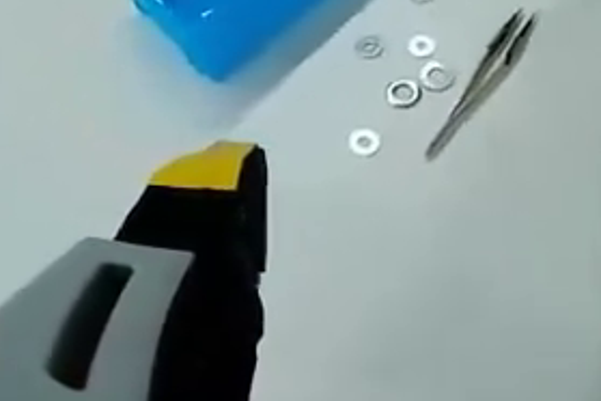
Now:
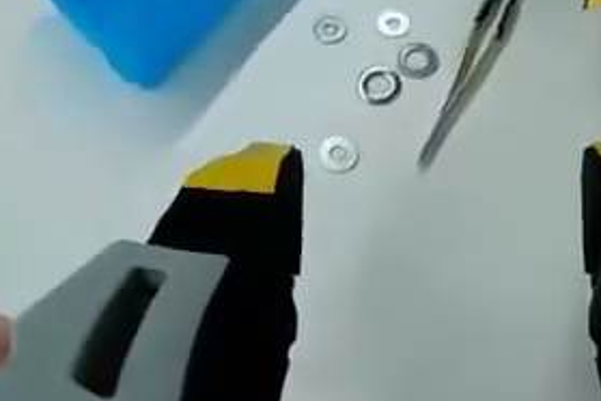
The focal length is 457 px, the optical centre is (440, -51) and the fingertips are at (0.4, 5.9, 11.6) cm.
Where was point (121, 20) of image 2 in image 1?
[199, 26]
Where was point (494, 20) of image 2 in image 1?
[504, 49]
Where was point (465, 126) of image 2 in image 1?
[470, 131]
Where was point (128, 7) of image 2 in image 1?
[204, 16]
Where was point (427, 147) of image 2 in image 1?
[436, 144]
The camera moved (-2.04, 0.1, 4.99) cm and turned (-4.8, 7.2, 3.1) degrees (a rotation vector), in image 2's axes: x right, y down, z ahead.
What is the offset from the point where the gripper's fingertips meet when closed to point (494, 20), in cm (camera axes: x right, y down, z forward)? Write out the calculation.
Same point in image 1: (504, 49)
Lens distortion: small
Corrected for the turn = (504, 49) rotated by (4.8, -7.2, -3.1) degrees = (450, 7)
Shift in x = 450 - 494 = -44 px
Pixels from centre = 450 - 440 = 10 px
Depth = (focal length · move right - pixels from centre · move ahead) / shift = (457 · (-2.04) - 10 · 4.99) / (-44) = (-932.28 - 49.9) / (-44) = -982.18 / (-44) = 22.3 cm
Right of the camera = (x - centre x) · depth / focal length = (494 - 440) · 22.3 / 457 = 2.6 cm
Down from the camera = (y - centre y) · depth / focal length = (20 - (-51)) · 22.3 / 457 = 3.5 cm
Offset = (right, down, depth) - fingertips = (2.6, 3.5, 22.3) - (0.4, 5.9, 11.6) = (2.2, -2.4, 10.7) cm
Between the fingers? no
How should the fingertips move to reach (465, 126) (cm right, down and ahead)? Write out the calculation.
Same point in image 1: (470, 131)
Lens distortion: small
Corrected for the turn = (470, 131) rotated by (4.8, -7.2, -3.1) degrees = (421, 87)
Shift in x = 421 - 465 = -44 px
Pixels from centre = 421 - 440 = -19 px
Depth = (focal length · move right - pixels from centre · move ahead) / shift = (457 · (-2.04) - (-19) · 4.99) / (-44) = (-932.28 - (-94.81)) / (-44) = -837.47 / (-44) = 19.0 cm
Right of the camera ≈ 1.1 cm
Down from the camera ≈ 7.8 cm
Offset = (right, down, depth) - fingertips = (1.1, 7.8, 19.0) - (0.4, 5.9, 11.6) = (0.7, 1.9, 7.4) cm
Between the fingers? no
